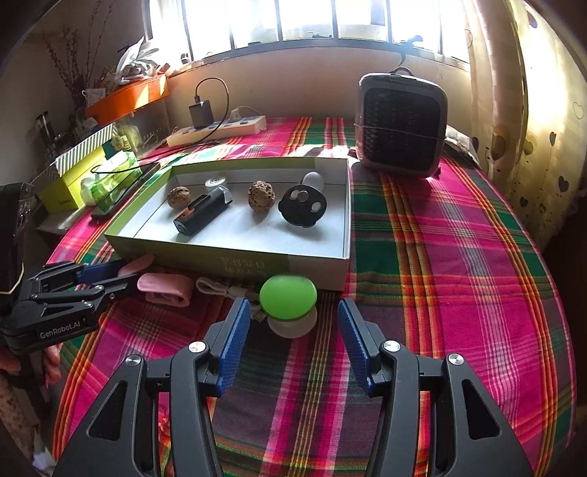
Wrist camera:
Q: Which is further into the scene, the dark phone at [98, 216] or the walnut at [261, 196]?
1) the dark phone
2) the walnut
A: 1
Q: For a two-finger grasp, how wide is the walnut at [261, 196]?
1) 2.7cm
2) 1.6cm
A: 1
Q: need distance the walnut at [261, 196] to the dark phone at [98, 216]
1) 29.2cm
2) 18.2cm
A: 1
